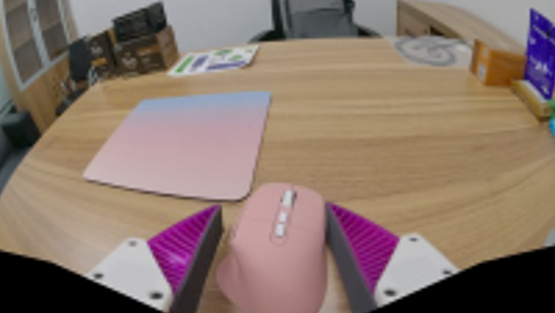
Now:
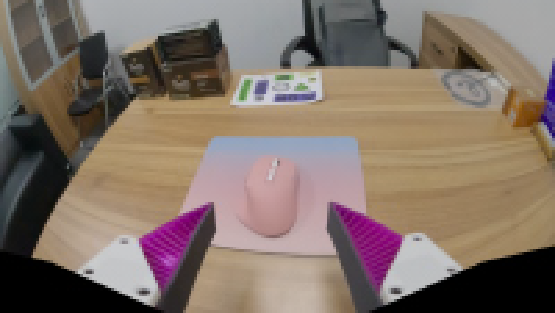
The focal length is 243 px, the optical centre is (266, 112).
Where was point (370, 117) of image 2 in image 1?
[295, 75]
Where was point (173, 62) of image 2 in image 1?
[123, 42]
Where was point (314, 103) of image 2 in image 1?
[242, 68]
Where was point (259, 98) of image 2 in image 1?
[194, 69]
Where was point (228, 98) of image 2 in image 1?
[168, 71]
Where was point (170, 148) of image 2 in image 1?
[107, 112]
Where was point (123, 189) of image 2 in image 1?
[64, 146]
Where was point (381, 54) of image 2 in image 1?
hidden
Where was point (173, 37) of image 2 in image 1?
[123, 19]
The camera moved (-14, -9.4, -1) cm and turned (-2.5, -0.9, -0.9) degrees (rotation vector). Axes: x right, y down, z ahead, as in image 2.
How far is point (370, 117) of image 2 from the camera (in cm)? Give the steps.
Match in image 1: (295, 75)
Lens distortion: too large to triangulate
Depth by eye ≈ 44.0 cm
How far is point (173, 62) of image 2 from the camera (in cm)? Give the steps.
Match in image 1: (123, 42)
Lens distortion: too large to triangulate
Depth by eye ≈ 54.8 cm
